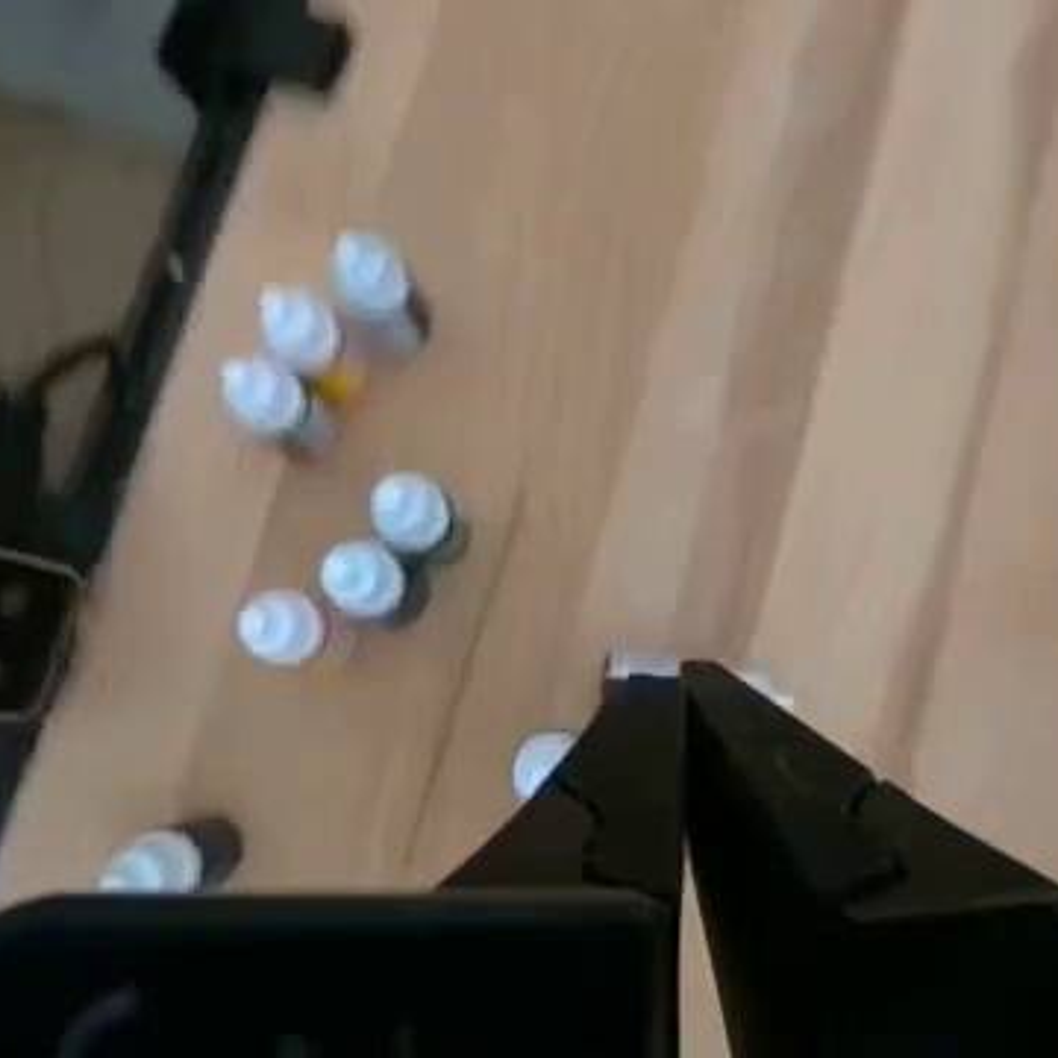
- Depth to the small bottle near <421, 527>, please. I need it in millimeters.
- Somewhere near 228mm.
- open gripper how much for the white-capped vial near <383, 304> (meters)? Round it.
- Around 0.02m across.
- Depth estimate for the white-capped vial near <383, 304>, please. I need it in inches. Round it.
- About 10in.
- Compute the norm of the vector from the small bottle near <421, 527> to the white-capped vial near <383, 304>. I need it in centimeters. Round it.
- It comes to 6cm.
